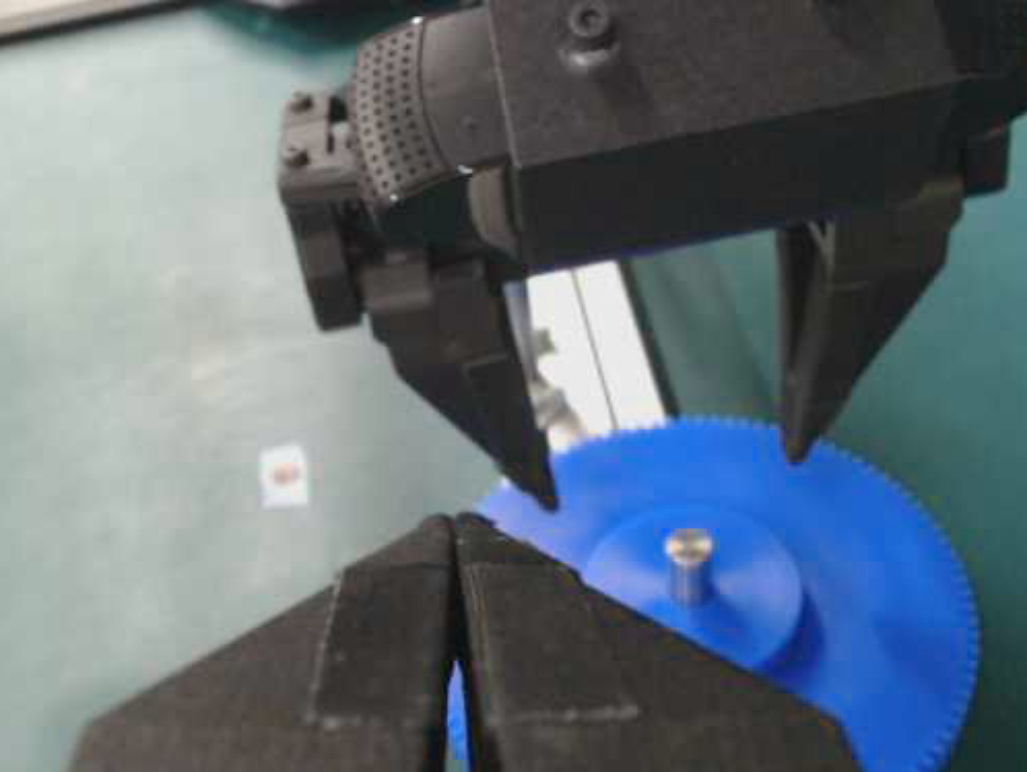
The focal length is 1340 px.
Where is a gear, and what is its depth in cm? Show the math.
Position in the image: (827, 622)
Edges: (604, 438), (970, 699)
Size in the image = sqrt((970 - 604)^2 + (699 - 438)^2) = 450 px
Real size: about 12.1 cm
Depth = focal length * real size / size in the image = 1340 * 12.1 / 450 = 36.0 cm
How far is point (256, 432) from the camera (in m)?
0.476
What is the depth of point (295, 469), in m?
0.462
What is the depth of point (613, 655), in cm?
10.8
